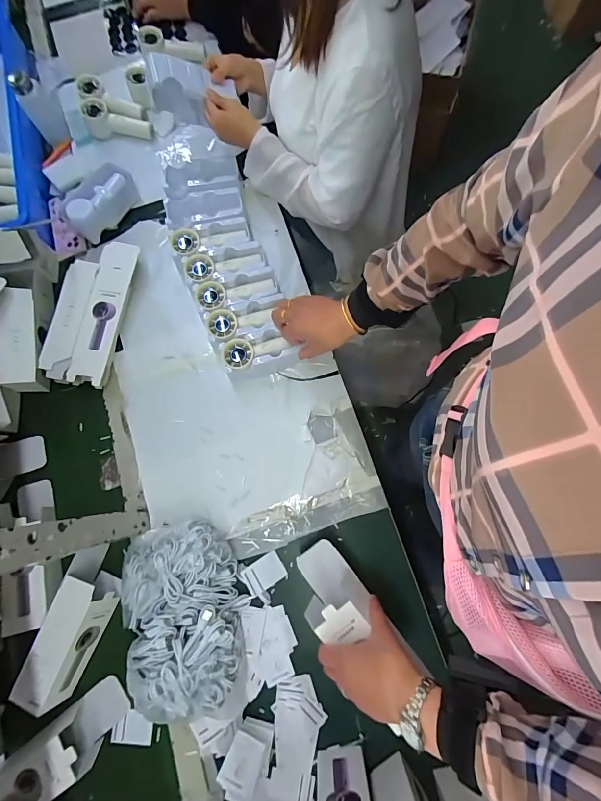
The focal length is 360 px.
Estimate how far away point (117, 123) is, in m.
0.798
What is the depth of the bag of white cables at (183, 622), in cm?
57.1
